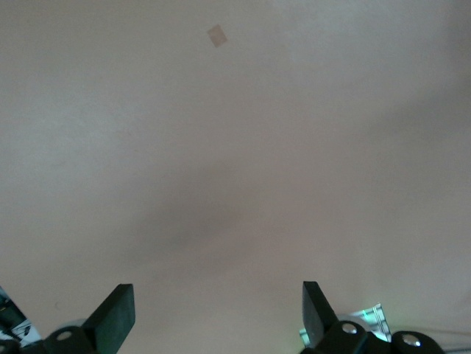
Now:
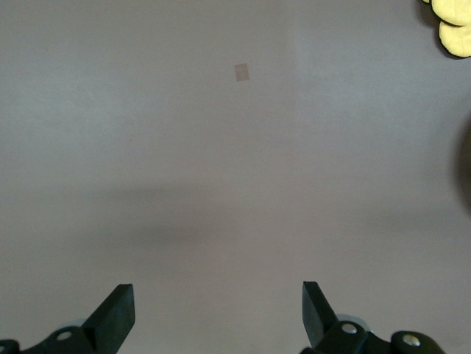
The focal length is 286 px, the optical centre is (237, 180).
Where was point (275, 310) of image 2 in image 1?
[338, 259]
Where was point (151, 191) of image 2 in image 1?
[176, 191]
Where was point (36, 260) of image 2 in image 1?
[100, 292]
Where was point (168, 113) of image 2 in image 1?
[160, 109]
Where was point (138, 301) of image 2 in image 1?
[206, 295]
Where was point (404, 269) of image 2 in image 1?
[458, 174]
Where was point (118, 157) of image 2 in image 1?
[132, 171]
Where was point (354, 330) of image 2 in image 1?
on the gripper
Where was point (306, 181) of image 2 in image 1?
[325, 123]
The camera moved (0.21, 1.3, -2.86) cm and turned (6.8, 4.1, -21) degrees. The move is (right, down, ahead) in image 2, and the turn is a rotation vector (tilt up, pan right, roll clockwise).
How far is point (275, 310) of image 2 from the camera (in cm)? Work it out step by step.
In image 1: (338, 259)
Lens distortion: small
Without the rotation = (338, 259) rotated by (-6.8, -4.1, 21) degrees = (278, 323)
Disparity in y = 323 - 310 = 13 px
Pixels from centre = 323 - 180 = 143 px
Depth = (focal length * move down - pixels from centre * move ahead) / disparity = (286 * 1.3 - 143 * (-2.86)) / 13 = (371.8 - (-408.98)) / 13 = 780.78 / 13 = 60.1 cm
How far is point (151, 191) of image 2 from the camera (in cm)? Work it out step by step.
In image 1: (176, 191)
Lens distortion: small
Without the rotation = (176, 191) rotated by (-6.8, -4.1, 21) degrees = (148, 198)
Disparity in y = 198 - 191 = 7 px, too small to triangulate
Depth: about 57.3 cm
